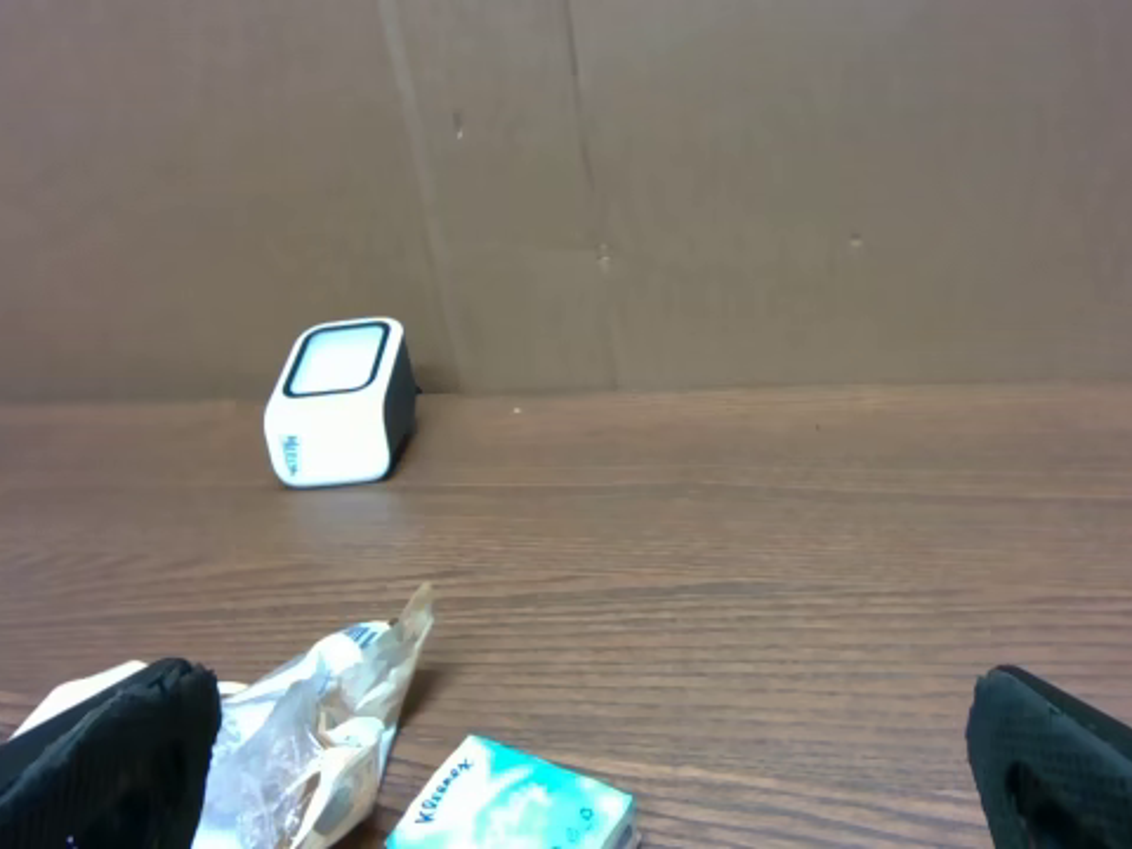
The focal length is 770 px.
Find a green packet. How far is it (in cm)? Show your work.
Position in the image: (501, 800)
Edge pixels: (420, 792), (626, 792)
Size in pixels = 626 - 420 = 206 px
True size ≈ 7.5 cm
Depth = focal length × true size / size in pixels = 770 × 7.5 / 206 = 28.0 cm
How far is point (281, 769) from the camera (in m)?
0.29
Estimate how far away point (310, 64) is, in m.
0.60
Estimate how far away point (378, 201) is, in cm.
63.9
